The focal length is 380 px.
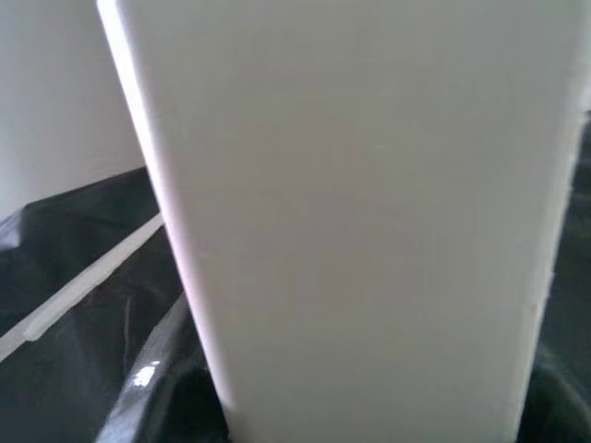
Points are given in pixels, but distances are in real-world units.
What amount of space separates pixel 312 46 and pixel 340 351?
4.2 cm

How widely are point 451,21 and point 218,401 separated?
0.062m

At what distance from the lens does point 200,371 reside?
5.8 cm

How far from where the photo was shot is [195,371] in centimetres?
5.7

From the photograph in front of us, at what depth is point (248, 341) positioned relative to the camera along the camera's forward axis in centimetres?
5.5

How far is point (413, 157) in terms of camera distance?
0.151 ft

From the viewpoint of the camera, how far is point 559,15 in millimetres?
40

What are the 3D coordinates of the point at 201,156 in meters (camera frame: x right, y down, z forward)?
(-0.012, -0.008, 0.047)

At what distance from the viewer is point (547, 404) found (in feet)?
0.180

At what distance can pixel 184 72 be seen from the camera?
4.3 cm

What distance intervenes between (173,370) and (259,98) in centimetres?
4.2

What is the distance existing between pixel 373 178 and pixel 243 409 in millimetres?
42

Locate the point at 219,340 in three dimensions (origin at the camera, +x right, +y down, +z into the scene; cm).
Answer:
(-1.1, 1.8, 5.5)

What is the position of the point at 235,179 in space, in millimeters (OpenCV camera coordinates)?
(-8, -5, 48)

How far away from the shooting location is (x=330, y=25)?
0.040 metres

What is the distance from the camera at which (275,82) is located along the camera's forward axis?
0.141 ft
